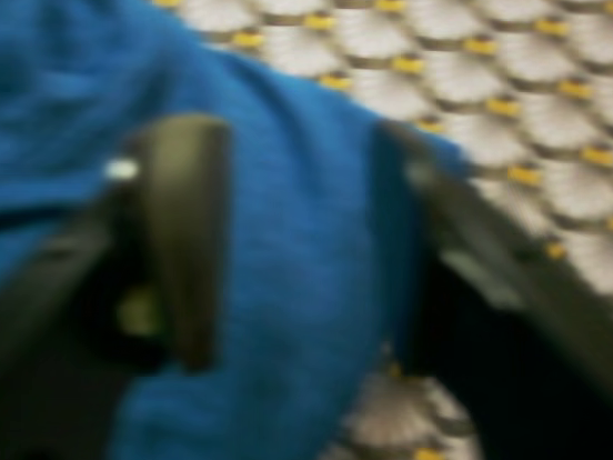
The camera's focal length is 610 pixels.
Estimate depth: the spot at pixel (x=282, y=180). 19.6 cm
The spot at pixel (x=541, y=282) and the spot at pixel (x=63, y=61): distance? 18.6 cm
How far back from the lens is the spot at pixel (x=541, y=282)? 7.6 cm
What's the z-distance of the spot at pixel (x=63, y=61) from the camera? 20.8 cm
Measure the straight-line distance from the spot at pixel (x=354, y=419) to the spot at pixel (x=404, y=69). 12.1 cm
